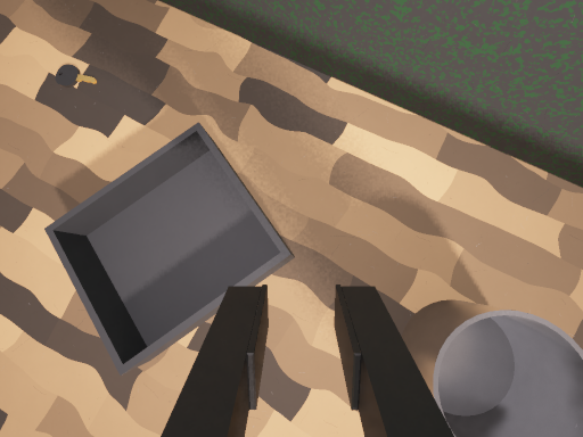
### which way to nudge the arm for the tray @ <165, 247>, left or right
left

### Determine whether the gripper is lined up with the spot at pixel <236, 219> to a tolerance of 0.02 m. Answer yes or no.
No.

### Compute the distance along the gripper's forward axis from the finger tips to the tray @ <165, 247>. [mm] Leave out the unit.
152

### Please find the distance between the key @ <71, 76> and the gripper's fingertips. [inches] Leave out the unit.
14.1

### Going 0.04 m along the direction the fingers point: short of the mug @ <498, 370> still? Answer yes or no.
Yes.

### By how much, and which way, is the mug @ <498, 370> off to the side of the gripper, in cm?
15.5 right

